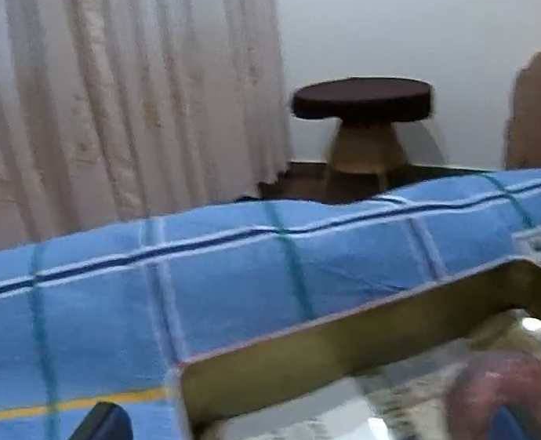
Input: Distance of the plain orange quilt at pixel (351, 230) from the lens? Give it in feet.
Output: I can't tell, because I don't see any plain orange quilt.
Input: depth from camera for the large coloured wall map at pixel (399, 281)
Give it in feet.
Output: There isn't a large coloured wall map in this view.
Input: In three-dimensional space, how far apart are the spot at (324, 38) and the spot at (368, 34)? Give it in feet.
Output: approximately 0.8 feet
